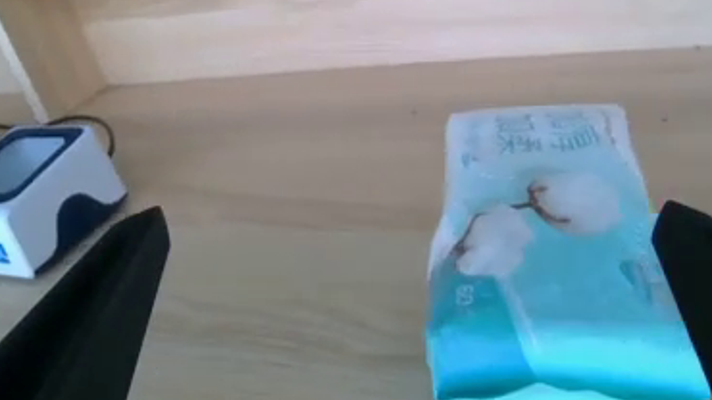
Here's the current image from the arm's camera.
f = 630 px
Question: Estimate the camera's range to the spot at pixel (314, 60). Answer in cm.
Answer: I'd say 68.7 cm.

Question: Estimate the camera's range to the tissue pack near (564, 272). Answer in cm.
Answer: I'd say 25.8 cm.

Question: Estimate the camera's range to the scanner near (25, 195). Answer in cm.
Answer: I'd say 44.1 cm.

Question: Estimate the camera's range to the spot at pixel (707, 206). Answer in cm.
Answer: I'd say 37.9 cm.

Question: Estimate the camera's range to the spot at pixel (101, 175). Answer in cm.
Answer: I'd say 50.2 cm.

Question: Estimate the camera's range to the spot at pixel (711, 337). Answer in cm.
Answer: I'd say 9.8 cm.

